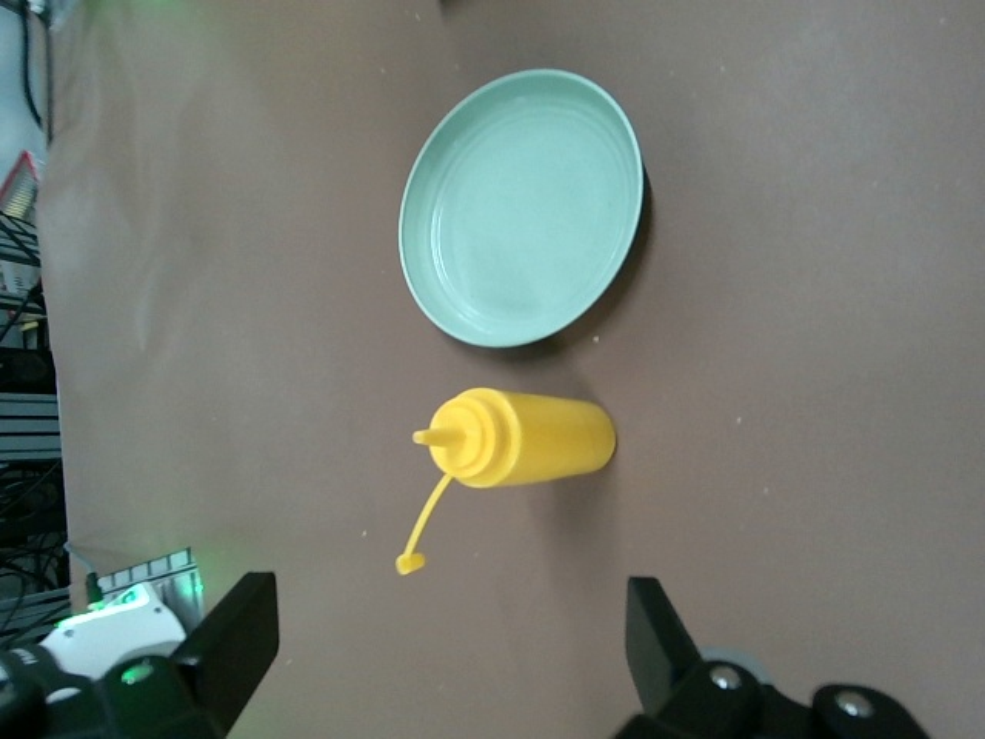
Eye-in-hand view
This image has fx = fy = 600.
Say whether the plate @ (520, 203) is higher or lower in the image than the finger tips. higher
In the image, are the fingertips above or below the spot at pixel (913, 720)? above
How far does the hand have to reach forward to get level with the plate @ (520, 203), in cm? roughly 29.6 centimetres
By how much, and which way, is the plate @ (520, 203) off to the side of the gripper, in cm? right by 3.2 centimetres
